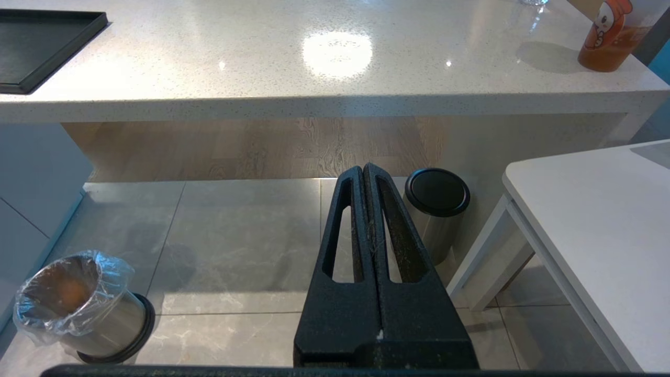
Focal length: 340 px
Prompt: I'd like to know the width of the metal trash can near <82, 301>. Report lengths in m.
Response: 0.244

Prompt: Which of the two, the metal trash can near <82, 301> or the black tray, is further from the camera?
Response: metal trash can

